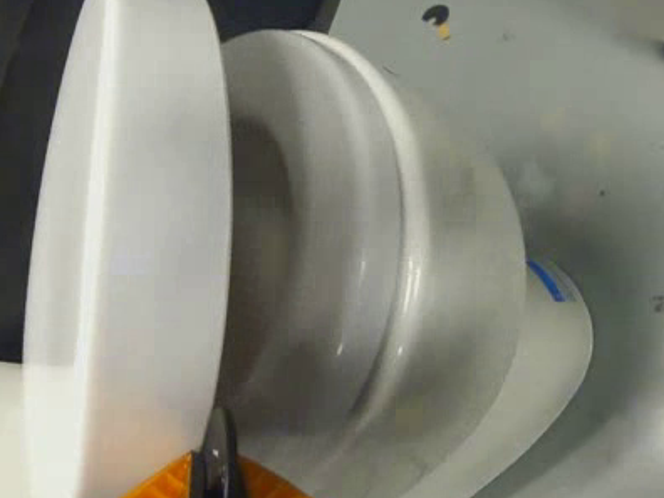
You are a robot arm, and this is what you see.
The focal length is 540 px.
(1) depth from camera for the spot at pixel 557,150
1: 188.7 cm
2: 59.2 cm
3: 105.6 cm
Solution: 2: 59.2 cm
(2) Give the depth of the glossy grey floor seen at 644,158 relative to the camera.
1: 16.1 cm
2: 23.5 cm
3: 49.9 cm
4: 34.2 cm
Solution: 3: 49.9 cm
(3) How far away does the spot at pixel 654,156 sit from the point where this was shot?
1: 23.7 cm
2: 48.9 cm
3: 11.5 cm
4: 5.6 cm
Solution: 2: 48.9 cm
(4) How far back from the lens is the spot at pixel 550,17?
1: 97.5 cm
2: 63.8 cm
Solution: 2: 63.8 cm
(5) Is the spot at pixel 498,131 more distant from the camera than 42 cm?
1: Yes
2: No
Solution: 1: Yes
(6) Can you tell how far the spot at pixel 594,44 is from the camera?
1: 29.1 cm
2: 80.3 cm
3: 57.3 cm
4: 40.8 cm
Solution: 3: 57.3 cm
